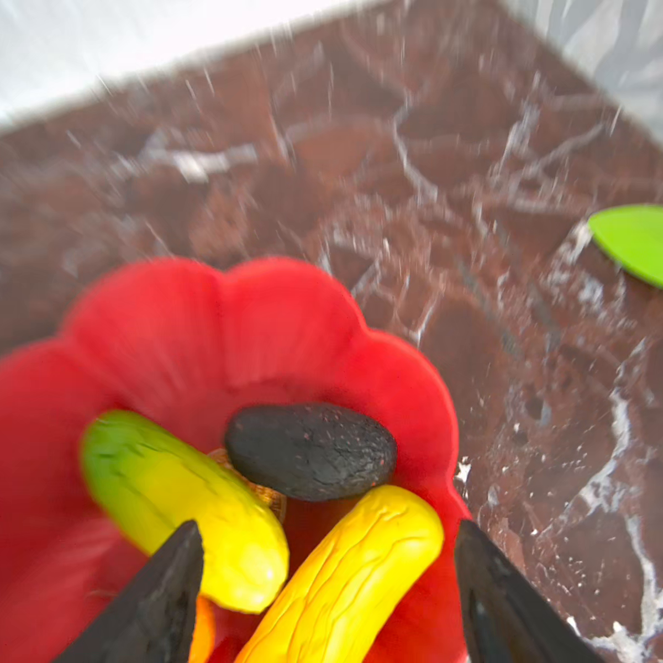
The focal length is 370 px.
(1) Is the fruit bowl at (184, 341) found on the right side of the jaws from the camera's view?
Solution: No
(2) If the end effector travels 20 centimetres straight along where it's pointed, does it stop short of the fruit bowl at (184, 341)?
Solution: No
